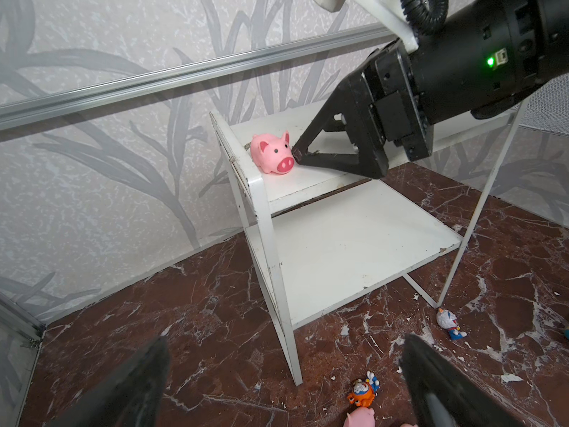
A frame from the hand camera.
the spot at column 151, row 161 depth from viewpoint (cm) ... 53.5
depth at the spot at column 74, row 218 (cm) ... 51.2
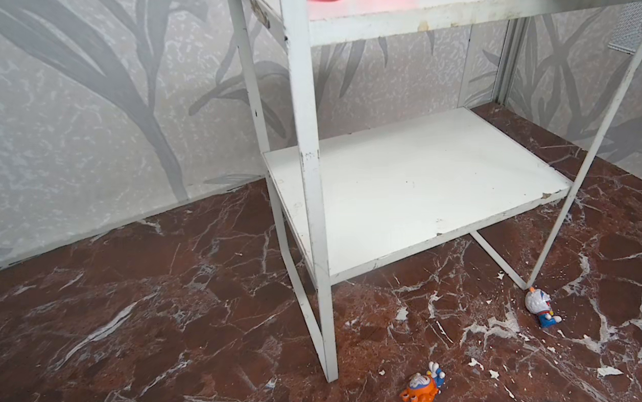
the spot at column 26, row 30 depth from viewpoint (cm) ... 48.7
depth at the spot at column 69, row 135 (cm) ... 55.7
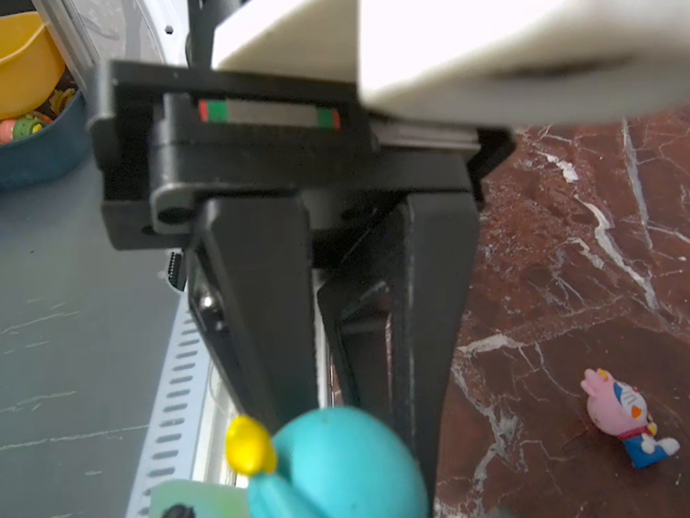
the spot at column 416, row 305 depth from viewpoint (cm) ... 10.2
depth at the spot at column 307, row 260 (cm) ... 9.2
